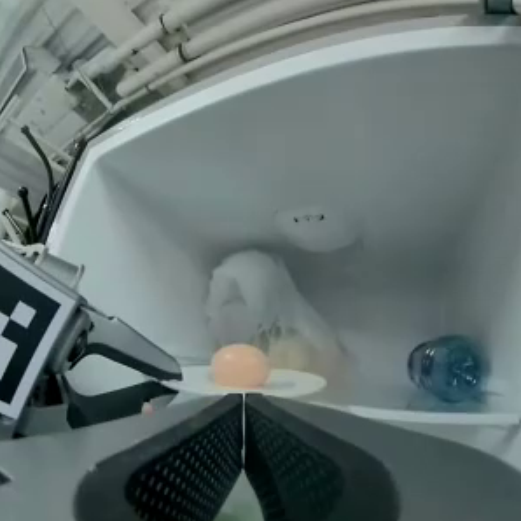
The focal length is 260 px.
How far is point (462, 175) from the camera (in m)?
0.201
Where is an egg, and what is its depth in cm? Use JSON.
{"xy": [242, 364], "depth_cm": 22.6}
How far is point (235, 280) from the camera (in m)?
0.379
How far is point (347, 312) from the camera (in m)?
0.482
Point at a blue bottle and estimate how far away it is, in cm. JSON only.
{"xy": [448, 368], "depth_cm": 23.1}
